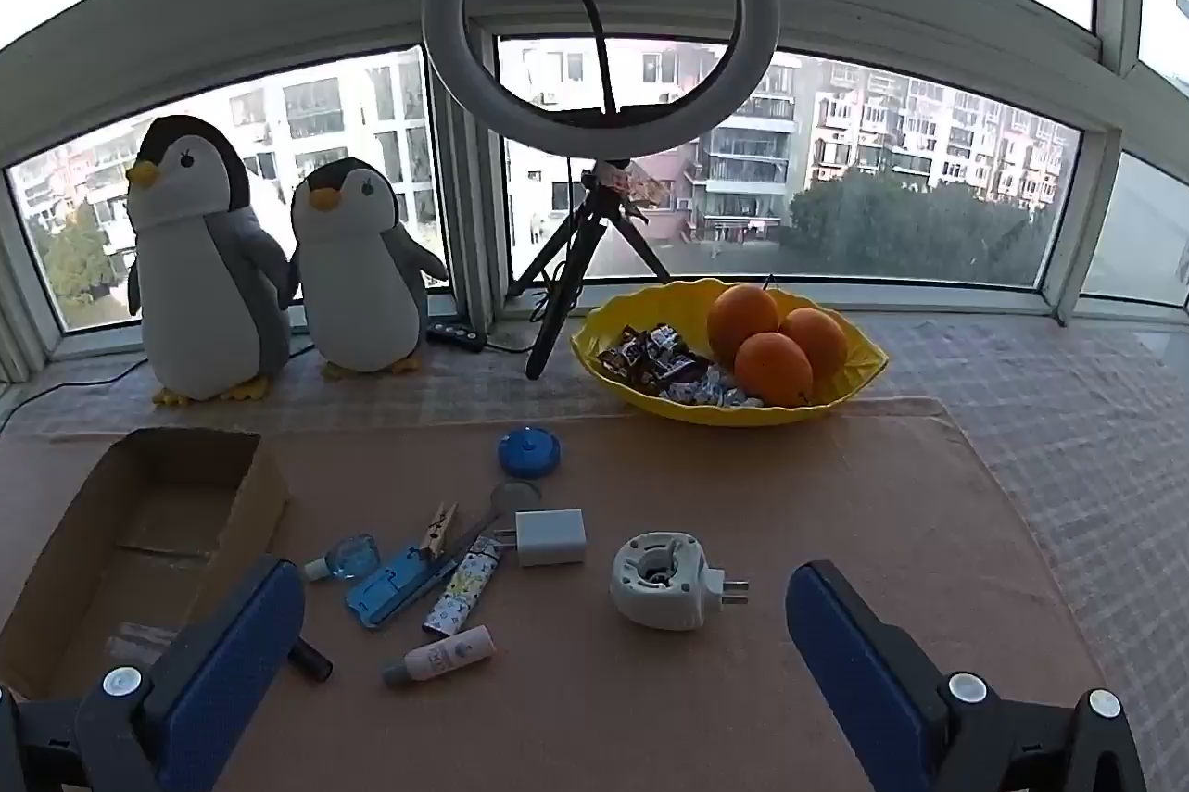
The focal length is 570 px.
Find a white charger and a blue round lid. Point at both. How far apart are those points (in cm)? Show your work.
White charger: pixel (552, 538), depth: about 37.6 cm
Blue round lid: pixel (530, 452), depth: about 45.6 cm
Offset in the image plane: about 5.3 cm
Depth offset = 45.6 - 37.6 = 8.0 cm
Total distance = sqrt(offset in the image plane^2 + depth offset^2) = sqrt(5.3^2 + 8.0^2) = 9.6 cm
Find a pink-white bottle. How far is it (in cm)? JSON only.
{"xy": [439, 656], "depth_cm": 31.2}
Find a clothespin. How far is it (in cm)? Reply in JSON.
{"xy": [439, 528], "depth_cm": 39.2}
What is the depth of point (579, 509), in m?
0.425
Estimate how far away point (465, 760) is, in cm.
27.5
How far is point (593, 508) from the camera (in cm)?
42.4
